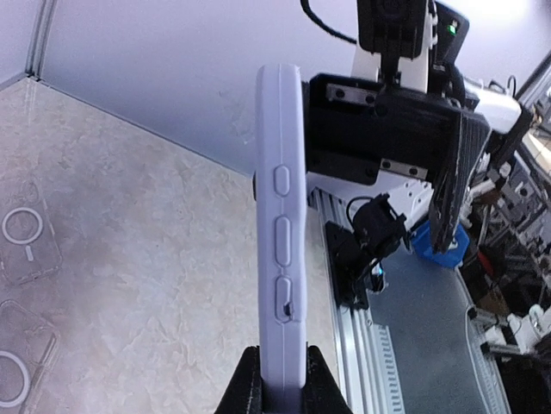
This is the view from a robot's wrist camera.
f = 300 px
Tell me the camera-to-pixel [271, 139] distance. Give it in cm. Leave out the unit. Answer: 6.9
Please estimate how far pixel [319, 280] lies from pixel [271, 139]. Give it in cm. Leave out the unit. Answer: 45.9
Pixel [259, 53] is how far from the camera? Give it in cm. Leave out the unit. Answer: 52.2
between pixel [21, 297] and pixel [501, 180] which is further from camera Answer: pixel [501, 180]
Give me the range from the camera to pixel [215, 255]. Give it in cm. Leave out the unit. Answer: 42.2
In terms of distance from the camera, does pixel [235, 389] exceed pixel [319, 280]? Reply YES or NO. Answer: NO
